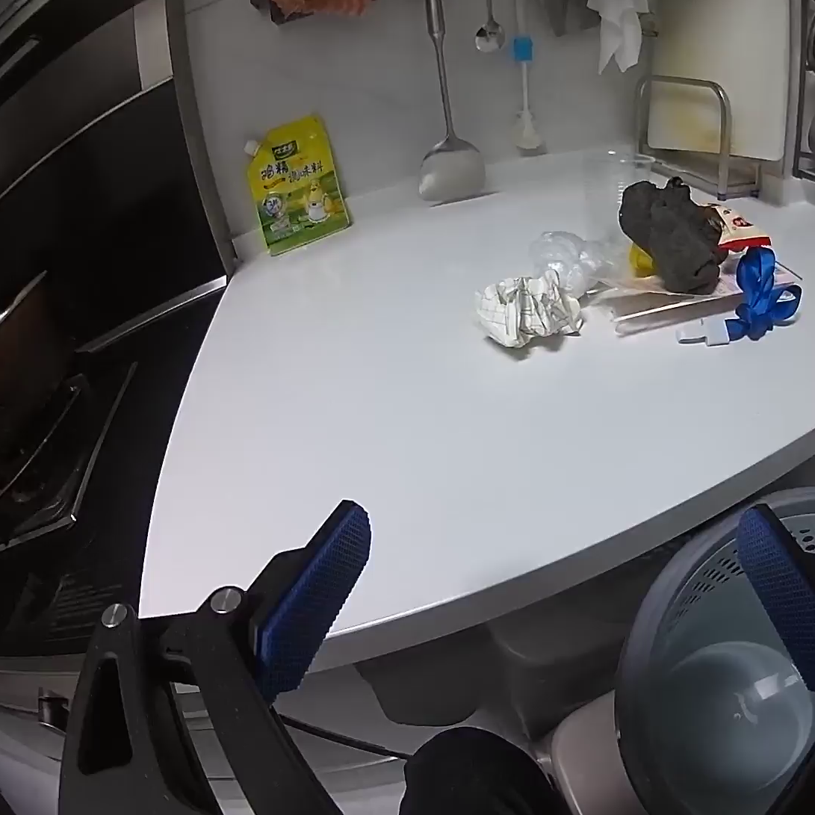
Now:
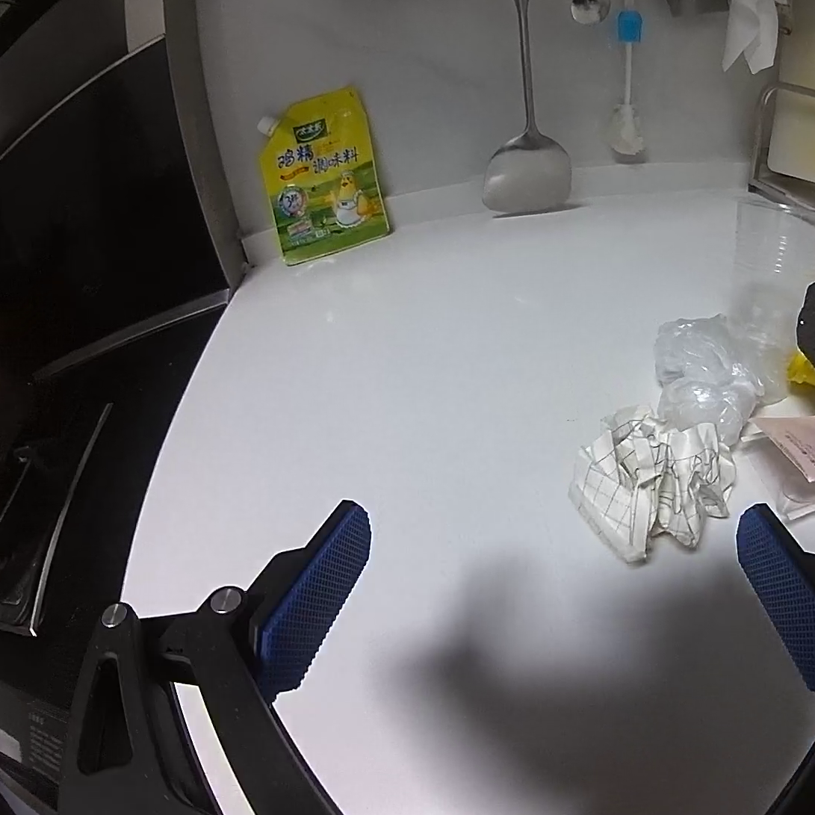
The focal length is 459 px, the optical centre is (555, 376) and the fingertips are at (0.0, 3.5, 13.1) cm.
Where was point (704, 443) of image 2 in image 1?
[550, 282]
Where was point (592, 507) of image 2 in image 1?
[484, 320]
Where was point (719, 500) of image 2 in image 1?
[568, 320]
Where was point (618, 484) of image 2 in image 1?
[497, 302]
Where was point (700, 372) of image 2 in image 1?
[555, 257]
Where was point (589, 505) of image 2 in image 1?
[483, 320]
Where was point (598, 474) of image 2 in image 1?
[486, 300]
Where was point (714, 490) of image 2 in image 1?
[561, 310]
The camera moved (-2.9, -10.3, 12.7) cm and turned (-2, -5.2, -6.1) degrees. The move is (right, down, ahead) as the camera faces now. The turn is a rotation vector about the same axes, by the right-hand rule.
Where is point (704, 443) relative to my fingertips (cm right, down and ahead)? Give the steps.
Match in image 1: (550, 282)
Lens distortion: small
With the camera's turn undone = (550, 282) rotated by (2, 5.2, 6.1) degrees = (603, 267)
Parallax in y = 267 - 443 = -176 px
Pixels from centre = 267 - 376 = -109 px
Depth = (focal length * move down - pixels from centre * move ahead) / parallax = (459 * (-10.3) - (-109) * 12.7) / (-176) = (-4727.7 - (-1384.3)) / (-176) = -3343.4 / (-176) = 19.0 cm
Right of the camera ≈ 6.5 cm
Down from the camera ≈ 2.9 cm
From the fingertips = (right, down, depth) - fingertips = (6.5, 2.9, 19.0) - (0.0, 3.5, 13.1) = (6.5, -0.6, 5.9) cm
Would closing now pinch that exact spot? no
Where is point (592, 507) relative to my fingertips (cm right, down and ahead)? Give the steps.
Match in image 1: (484, 320)
Lens distortion: small
With the camera's turn undone = (484, 320) rotated by (2, 5.2, 6.1) degrees = (533, 299)
Parallax in y = 299 - 507 = -208 px
Pixels from centre = 299 - 376 = -77 px
Depth = (focal length * move down - pixels from centre * move ahead) / parallax = (459 * (-10.3) - (-77) * 12.7) / (-208) = (-4727.7 - (-977.9)) / (-208) = -3749.8 / (-208) = 18.0 cm
Right of the camera ≈ 1.5 cm
Down from the camera ≈ 5.3 cm
From the fingertips = (right, down, depth) - fingertips = (1.5, 5.3, 18.0) - (0.0, 3.5, 13.1) = (1.5, 1.8, 4.9) cm
Would closing now pinch that exact spot? no
